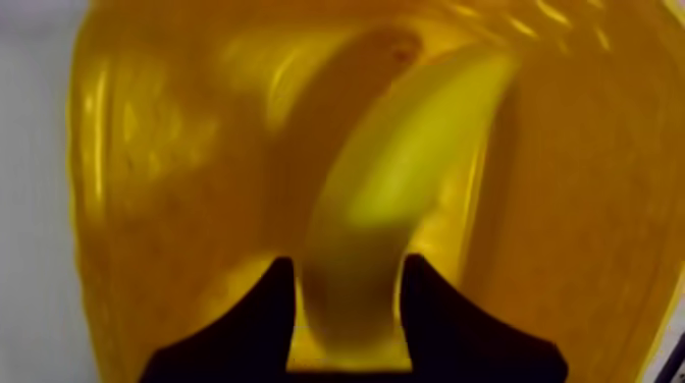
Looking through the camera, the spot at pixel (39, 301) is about 22.5cm away.
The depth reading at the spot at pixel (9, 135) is 20.4cm.
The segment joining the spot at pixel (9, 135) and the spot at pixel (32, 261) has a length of 9.3cm.
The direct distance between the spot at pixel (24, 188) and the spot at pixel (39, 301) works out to 8.6cm.
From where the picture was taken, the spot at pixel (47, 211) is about 21.3cm away.
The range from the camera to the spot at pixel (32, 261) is 22.1cm.
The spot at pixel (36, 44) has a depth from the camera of 18.8cm.
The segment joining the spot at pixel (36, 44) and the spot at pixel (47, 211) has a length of 11.4cm.
